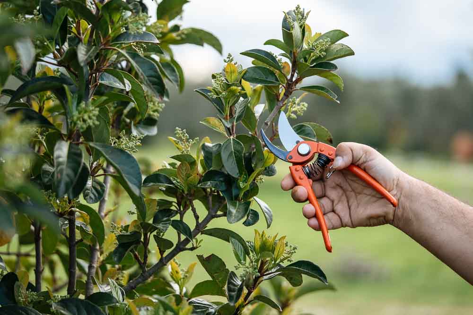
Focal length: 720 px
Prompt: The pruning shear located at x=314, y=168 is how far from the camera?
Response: 39 in

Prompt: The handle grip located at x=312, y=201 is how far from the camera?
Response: 37 in

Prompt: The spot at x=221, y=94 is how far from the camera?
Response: 32 in

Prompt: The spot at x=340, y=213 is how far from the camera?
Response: 41 in

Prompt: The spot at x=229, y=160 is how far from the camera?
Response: 31 in

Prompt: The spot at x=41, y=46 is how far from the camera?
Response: 30 in

